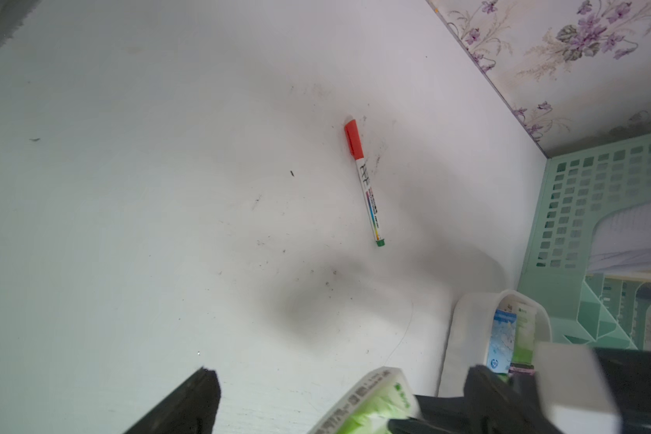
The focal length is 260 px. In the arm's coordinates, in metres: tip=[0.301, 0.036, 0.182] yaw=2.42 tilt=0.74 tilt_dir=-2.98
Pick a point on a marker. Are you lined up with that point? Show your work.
Marker: at (352, 132)
Where the gripper would land if it went straight down: (249, 302)
Error right in the image ≈ 0.107 m
Error up in the image ≈ 0.173 m
Image right, in the arm's axes = (cos(yaw), sin(yaw)) = (cos(2.42), sin(2.42)) = (-0.751, 0.661)
Image up, in the arm's axes = (-sin(yaw), cos(yaw)) = (-0.661, -0.751)
Move = error right × image right + error up × image up = 0.107 × (-0.751, 0.661) + 0.173 × (-0.661, -0.751) = (-0.195, -0.059) m
New position = tip + move = (0.301, 0.036) + (-0.195, -0.059) = (0.106, -0.023) m
Length of the move = √((-0.195)² + (-0.059)²) = 0.204 m
Lined up (within 0.02 m)? 0.204 ≥ 0.02, so no
